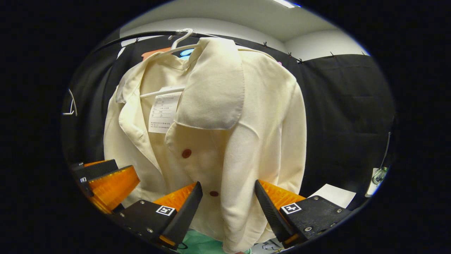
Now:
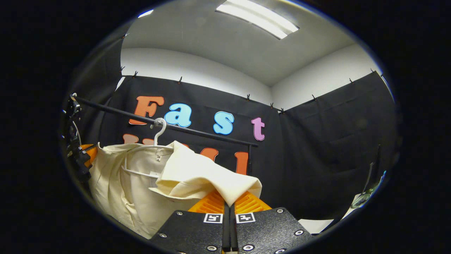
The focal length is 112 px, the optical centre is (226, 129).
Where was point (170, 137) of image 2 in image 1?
hidden
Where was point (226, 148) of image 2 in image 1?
hidden
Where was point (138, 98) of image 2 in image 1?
[142, 55]
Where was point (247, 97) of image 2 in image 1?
[264, 44]
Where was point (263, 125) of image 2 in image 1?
hidden
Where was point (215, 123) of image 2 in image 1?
hidden
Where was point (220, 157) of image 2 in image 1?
hidden
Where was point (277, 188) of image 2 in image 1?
hidden
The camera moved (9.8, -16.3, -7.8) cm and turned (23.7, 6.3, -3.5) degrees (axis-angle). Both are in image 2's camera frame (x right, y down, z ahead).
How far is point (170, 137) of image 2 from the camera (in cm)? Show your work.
Same point in image 1: hidden, so can't triangulate
Depth by eye ~ 77.5 cm
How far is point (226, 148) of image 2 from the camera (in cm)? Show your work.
Same point in image 1: hidden, so can't triangulate
Depth by eye ~ 90.5 cm
